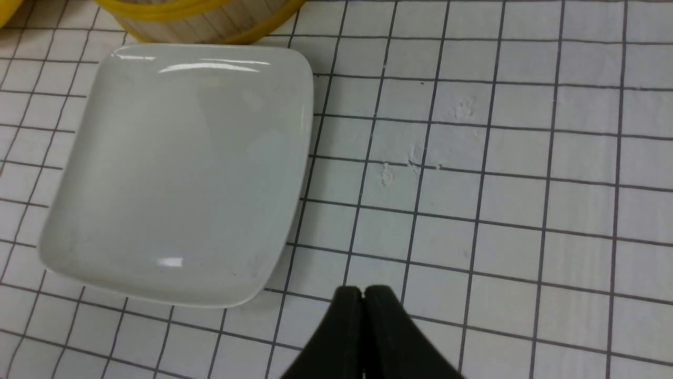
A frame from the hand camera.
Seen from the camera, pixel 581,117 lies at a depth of 37 centimeters.
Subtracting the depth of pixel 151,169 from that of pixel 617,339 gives -12 centimeters.
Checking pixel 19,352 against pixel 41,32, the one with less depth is pixel 19,352.
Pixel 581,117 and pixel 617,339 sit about 16 centimeters from each other.
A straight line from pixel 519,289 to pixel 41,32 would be 57 centimeters long.
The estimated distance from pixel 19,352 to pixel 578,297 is 48 centimeters.
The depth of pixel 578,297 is 34 centimeters.
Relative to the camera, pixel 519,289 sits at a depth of 35 centimeters.
